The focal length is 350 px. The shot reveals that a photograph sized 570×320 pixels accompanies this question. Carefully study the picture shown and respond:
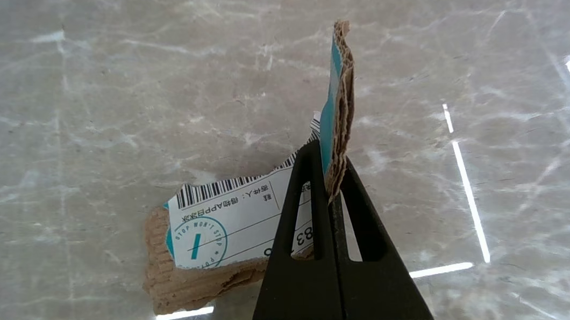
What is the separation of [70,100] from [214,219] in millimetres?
98

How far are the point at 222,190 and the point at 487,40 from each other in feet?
0.527

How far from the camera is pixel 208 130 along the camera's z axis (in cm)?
16.5

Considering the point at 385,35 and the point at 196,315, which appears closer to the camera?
the point at 196,315

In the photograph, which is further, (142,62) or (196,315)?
(142,62)

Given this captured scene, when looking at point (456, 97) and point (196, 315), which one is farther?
point (456, 97)

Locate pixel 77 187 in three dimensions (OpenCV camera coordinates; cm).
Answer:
(-9.2, 1.2, 15.5)

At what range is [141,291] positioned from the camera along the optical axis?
0.143m

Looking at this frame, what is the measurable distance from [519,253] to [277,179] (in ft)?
0.375

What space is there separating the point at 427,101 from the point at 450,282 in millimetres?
86

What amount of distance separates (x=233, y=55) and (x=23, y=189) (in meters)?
0.113

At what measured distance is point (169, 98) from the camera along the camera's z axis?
6.68 inches

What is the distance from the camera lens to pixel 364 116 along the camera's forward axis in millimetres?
170

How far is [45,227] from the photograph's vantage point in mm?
149

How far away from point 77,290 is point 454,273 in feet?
0.521

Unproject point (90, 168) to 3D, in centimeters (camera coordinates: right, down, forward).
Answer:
(-8.8, 0.4, 15.8)

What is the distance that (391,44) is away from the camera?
0.183 metres

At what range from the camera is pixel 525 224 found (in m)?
0.155

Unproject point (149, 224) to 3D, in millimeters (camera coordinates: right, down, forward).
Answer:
(-57, 27, 147)

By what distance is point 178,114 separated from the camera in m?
0.167

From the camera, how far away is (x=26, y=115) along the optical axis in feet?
0.540
